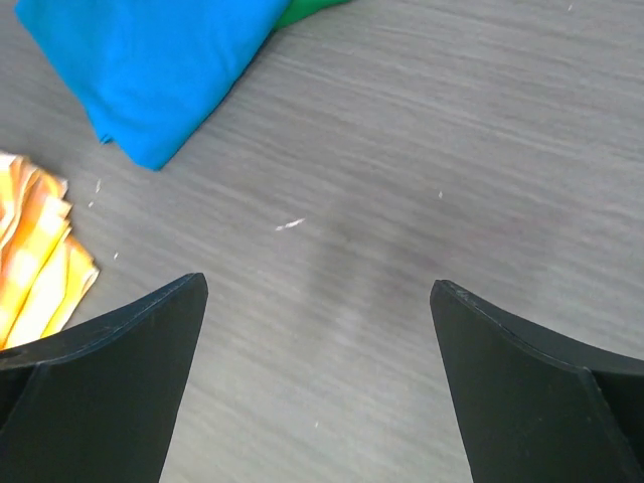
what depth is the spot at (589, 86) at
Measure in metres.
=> About 0.258 metres from the camera.
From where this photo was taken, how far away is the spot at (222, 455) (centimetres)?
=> The camera is 29.5 centimetres from the spot at (222, 455).
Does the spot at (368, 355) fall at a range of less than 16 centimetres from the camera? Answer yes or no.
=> No.
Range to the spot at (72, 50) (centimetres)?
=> I'd estimate 32.7 centimetres.
